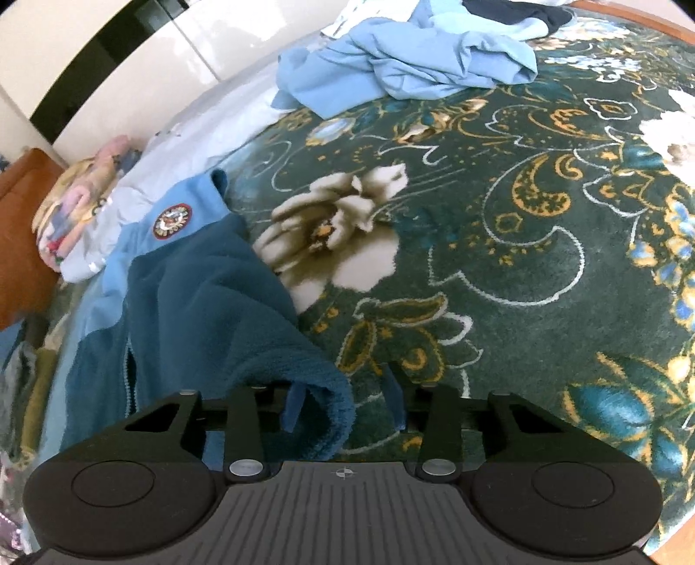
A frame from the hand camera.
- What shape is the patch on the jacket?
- Round
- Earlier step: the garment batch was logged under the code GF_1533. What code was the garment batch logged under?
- The garment batch was logged under GF_1533.
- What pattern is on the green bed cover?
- It has a pattern of flowers, leaves and curling lines.
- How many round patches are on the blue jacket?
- There is one round patch visible on the jacket.
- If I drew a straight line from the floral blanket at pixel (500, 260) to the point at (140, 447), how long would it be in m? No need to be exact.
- 0.18 m
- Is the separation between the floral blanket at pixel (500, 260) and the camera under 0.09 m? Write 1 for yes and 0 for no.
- 0
